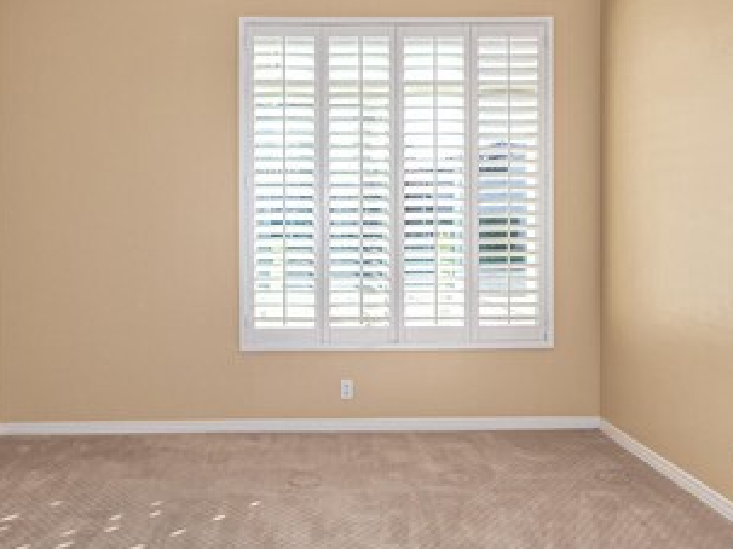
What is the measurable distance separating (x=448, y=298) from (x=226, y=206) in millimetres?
1339

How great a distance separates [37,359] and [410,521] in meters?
2.34

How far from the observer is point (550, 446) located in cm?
452

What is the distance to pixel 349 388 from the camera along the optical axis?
4.71m

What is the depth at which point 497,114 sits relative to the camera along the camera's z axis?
4649 mm

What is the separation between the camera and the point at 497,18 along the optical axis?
4.64m

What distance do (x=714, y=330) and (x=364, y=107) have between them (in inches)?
82.2

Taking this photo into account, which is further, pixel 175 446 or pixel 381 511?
pixel 175 446

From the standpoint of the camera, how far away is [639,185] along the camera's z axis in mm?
4264

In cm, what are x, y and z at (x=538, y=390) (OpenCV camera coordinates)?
(96, 65, 484)

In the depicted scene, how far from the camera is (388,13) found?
458 centimetres

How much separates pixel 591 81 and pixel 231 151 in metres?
2.07

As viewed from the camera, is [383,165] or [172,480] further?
[383,165]

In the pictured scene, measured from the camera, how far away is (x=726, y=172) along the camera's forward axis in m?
3.45

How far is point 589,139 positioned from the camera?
4.75 meters

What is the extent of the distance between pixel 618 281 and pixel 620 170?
0.60 metres

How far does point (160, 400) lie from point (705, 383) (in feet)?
9.02

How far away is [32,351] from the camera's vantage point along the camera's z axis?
452 centimetres

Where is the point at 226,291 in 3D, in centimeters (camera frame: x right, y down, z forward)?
(-79, 9, 459)

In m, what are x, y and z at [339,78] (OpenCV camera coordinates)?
(-0.15, -1.09, 4.54)
